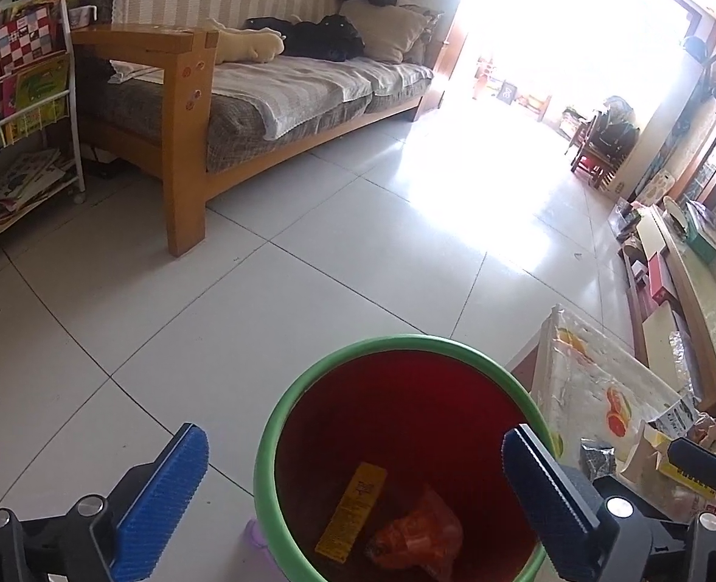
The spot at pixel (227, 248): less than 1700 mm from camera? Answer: yep
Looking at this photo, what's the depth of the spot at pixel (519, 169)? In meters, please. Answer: ~2.265 m
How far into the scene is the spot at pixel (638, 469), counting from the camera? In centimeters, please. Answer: ~30.4 cm
